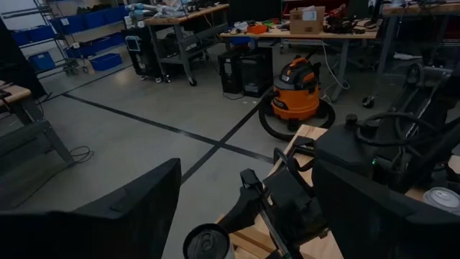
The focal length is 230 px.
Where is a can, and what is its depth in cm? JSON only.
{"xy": [206, 243], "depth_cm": 26.4}
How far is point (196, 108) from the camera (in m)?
3.108
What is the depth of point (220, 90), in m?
3.487
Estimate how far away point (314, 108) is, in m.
2.384
